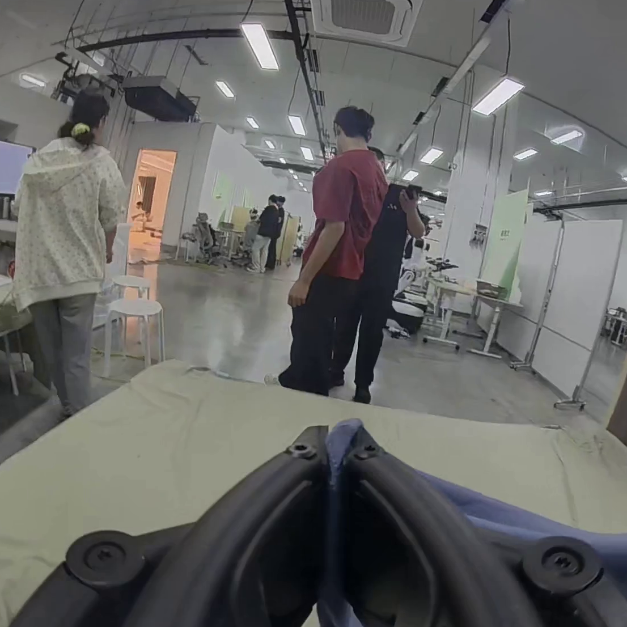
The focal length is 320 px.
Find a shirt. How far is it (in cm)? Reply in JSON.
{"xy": [350, 186], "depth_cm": 133.5}
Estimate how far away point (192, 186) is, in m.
6.431
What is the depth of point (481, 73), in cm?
532.8
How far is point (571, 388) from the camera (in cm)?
247.9
